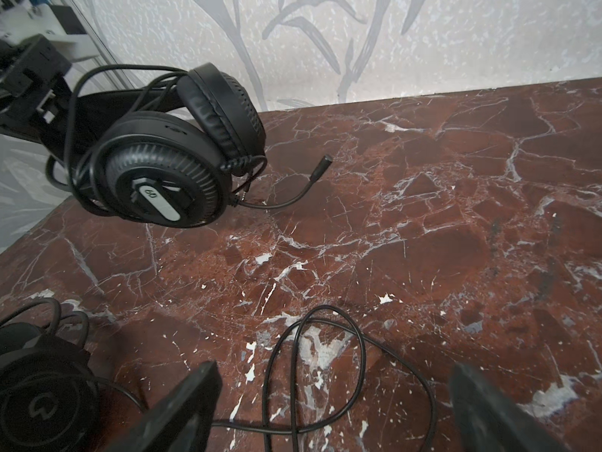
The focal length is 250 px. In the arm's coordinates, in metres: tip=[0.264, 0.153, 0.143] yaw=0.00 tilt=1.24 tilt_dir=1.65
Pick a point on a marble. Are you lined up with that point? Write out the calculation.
Marble: at (497, 225)
Spot straight below the gripper: (372, 430)
Error right in the image ≈ 0.155 m
Error up in the image ≈ 0.161 m
Image right, in the arm's axes = (cos(yaw), sin(yaw)) = (cos(0.00), sin(0.00)) = (1.000, 0.000)
Image up, in the arm's axes = (-sin(yaw), cos(yaw)) = (0.000, 1.000)
Move = error right × image right + error up × image up = 0.155 × (1.000, 0.000) + 0.161 × (0.000, 1.000) = (0.155, 0.161) m
New position = tip + move = (0.264, 0.153) + (0.155, 0.161) = (0.419, 0.314) m
Distance to move = √(0.155² + 0.161²) = 0.223 m
Lined up (within 0.02 m)? 0.223 ≥ 0.02, so no
